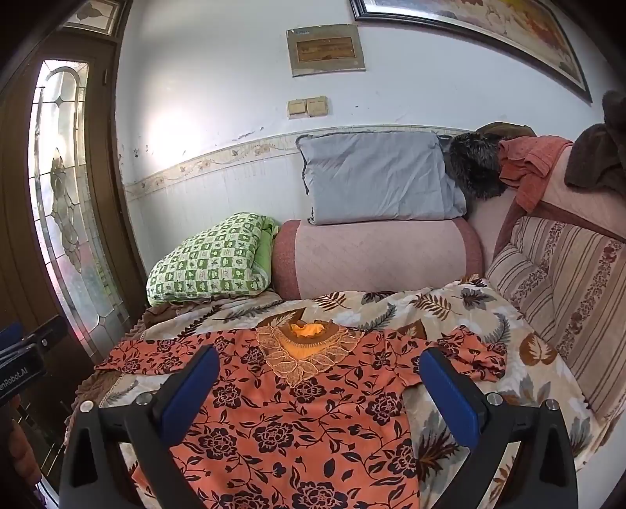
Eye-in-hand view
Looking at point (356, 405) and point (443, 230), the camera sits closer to point (356, 405).
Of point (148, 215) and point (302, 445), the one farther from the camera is point (148, 215).
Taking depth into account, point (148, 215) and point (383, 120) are 130.6 cm apart.
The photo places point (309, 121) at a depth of 87.8 cm.
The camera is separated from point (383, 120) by 85.4 cm.
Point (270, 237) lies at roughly 95.0 cm from the camera.
